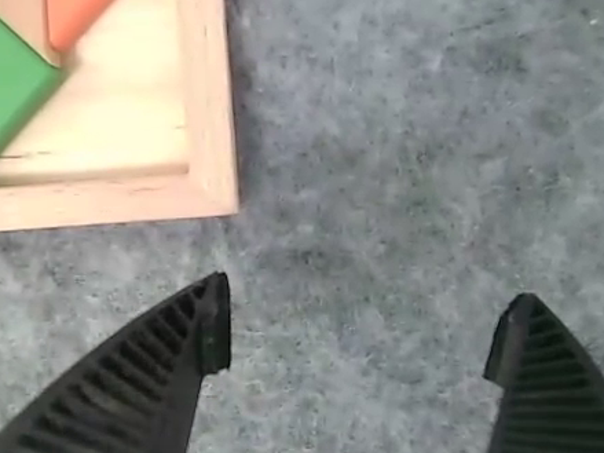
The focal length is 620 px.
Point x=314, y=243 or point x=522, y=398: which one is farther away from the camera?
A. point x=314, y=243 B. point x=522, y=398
A.

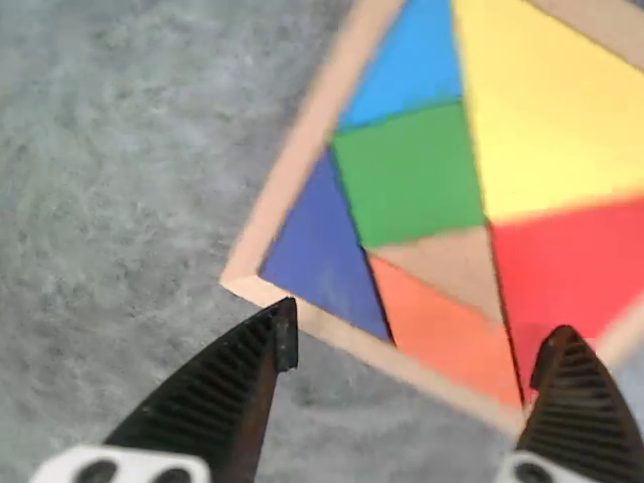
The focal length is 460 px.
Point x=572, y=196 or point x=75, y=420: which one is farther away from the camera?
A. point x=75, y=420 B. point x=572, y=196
A.

